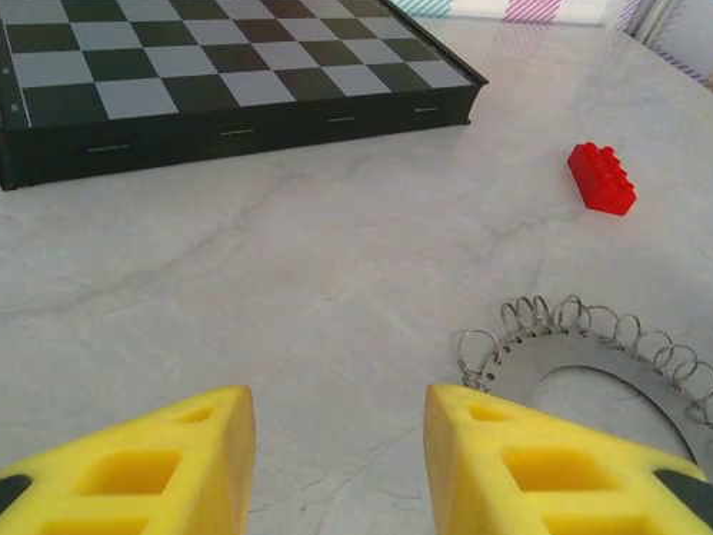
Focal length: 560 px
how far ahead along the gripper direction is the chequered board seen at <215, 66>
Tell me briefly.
319 mm from the fingertips.
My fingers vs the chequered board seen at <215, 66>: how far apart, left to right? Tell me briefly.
Close to 82 mm left.
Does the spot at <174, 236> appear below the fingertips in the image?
No.
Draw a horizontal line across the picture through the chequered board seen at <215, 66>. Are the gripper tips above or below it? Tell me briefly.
In the picture, the gripper tips are below the chequered board seen at <215, 66>.
